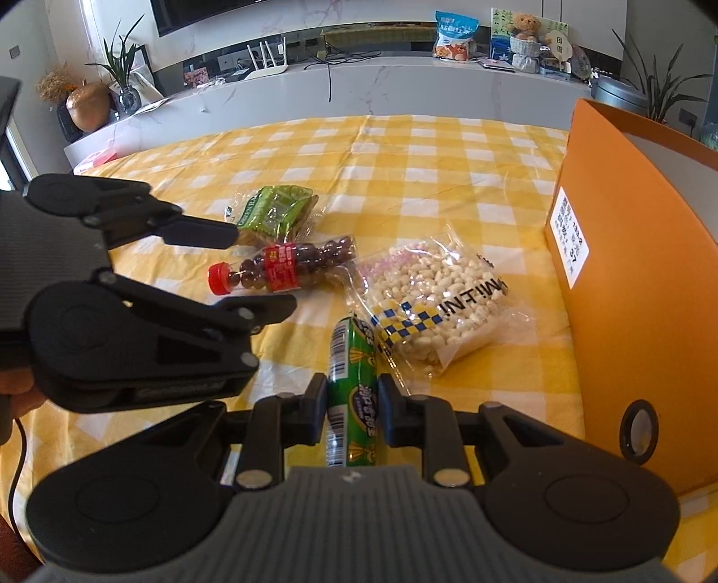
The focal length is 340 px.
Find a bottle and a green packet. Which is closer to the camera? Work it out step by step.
Bottle: at (287, 266), depth ≈ 19.4 cm
Green packet: at (273, 217), depth ≈ 23.1 cm
Depths: 19.4 < 23.1
Closer to the camera: bottle
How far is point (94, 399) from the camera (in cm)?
7.6
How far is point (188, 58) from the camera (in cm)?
130.8
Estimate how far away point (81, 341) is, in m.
0.073
